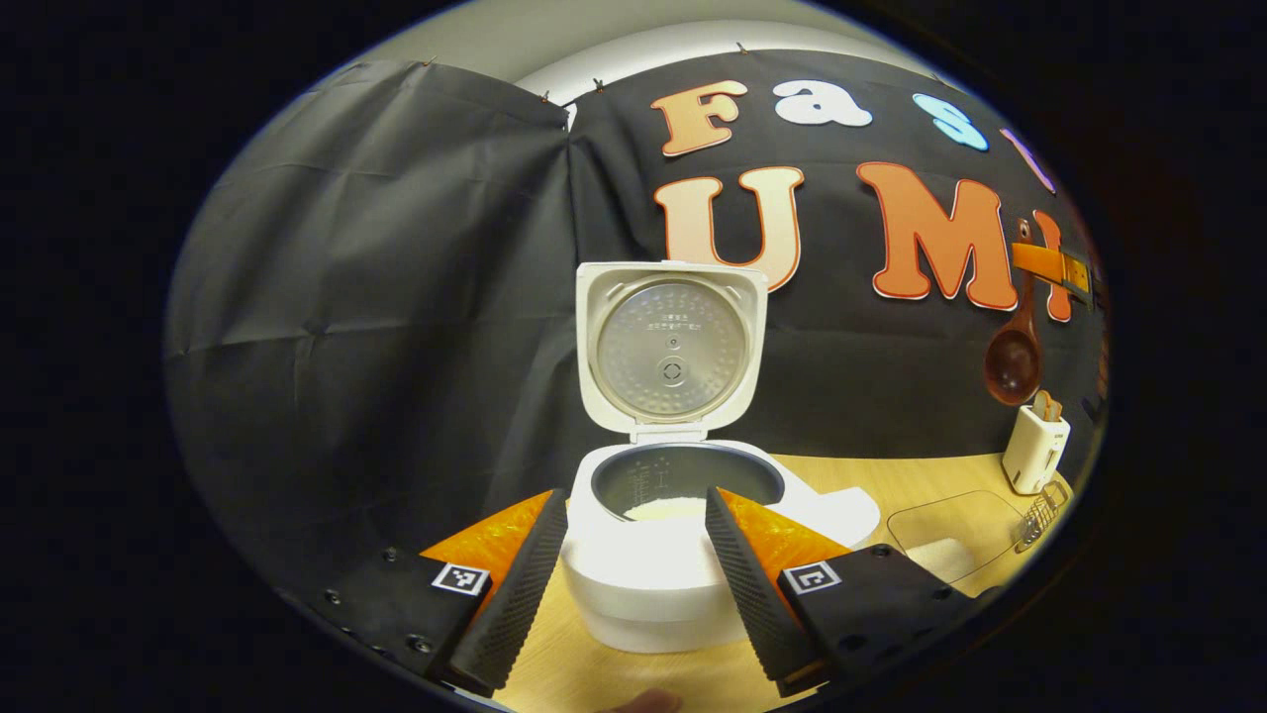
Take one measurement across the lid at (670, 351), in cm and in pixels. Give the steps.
Real size ≈ 23.9 cm
Edge pixels: (577, 351), (760, 351)
Size in the image = 760 - 577 = 183 px
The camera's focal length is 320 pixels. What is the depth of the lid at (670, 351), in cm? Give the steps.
Depth = focal length * real size / size in the image = 320 * 23.9 / 183 = 41.8 cm
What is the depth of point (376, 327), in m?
0.460
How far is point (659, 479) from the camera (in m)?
0.415
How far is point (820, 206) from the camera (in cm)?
45.3
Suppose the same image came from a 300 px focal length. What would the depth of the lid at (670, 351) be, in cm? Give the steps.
Depth = focal length * real size / size in the image = 300 * 23.9 / 183 = 39.2 cm
